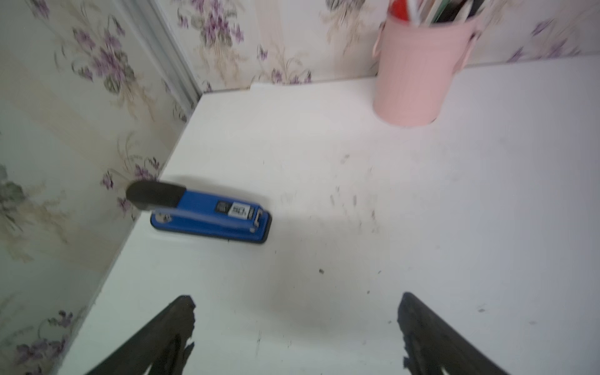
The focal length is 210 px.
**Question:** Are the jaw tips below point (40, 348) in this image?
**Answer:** No.

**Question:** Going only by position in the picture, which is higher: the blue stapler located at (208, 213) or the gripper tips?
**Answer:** The blue stapler located at (208, 213).

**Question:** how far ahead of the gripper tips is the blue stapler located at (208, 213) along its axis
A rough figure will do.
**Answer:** 4 in.

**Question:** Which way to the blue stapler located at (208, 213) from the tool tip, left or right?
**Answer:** Left.

